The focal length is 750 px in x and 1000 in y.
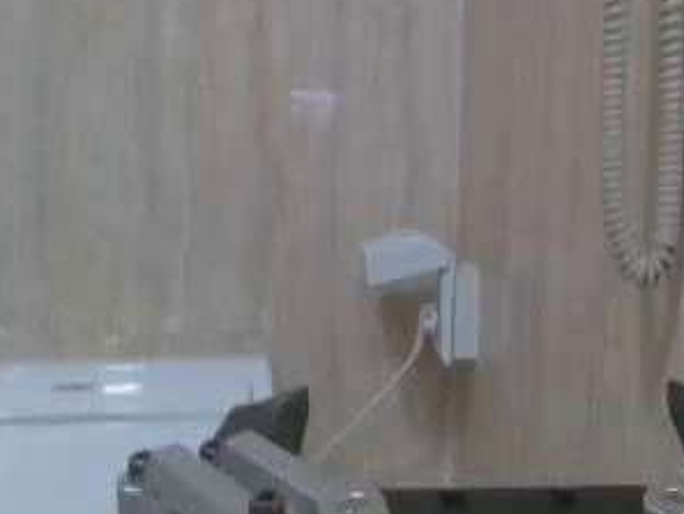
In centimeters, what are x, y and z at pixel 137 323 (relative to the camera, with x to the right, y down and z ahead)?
(-27.0, 6.5, 106.5)

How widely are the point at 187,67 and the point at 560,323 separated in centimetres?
61.9

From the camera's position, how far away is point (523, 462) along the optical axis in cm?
78.1

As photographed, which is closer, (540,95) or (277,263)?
(540,95)

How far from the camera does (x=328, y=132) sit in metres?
1.073

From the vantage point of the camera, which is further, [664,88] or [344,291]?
[344,291]

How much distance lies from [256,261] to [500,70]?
40.0cm

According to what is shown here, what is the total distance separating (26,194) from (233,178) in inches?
10.43

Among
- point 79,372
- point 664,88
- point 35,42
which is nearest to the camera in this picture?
point 664,88

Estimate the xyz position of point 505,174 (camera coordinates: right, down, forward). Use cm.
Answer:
(19.2, -7.3, 85.4)

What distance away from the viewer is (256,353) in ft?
3.518

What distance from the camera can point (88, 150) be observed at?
3.472ft

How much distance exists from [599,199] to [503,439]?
334 millimetres

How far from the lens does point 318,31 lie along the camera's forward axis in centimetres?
107.0

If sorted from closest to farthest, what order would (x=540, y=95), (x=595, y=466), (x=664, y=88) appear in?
(x=664, y=88) → (x=595, y=466) → (x=540, y=95)

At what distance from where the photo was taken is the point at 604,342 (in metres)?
0.571

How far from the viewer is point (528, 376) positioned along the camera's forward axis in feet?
2.494

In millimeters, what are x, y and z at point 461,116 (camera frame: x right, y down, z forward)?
(178, -156, 1082)

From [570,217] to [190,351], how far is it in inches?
23.49

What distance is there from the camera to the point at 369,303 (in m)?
1.079

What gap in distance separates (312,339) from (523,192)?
1.309ft

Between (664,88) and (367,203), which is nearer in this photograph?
(664,88)

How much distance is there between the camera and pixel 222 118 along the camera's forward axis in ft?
3.495
